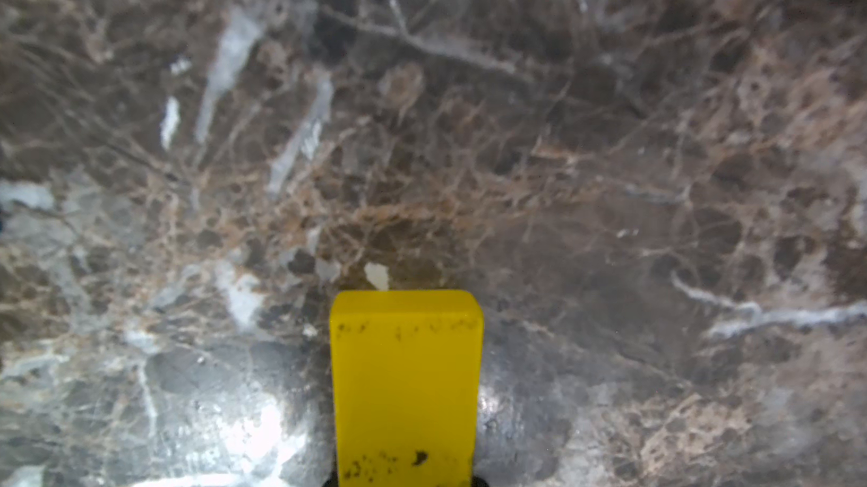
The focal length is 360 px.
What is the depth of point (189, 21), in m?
0.07
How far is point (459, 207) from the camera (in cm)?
7.8
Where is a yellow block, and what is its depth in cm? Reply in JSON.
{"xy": [406, 338], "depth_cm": 6.7}
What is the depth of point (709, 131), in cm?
7.7
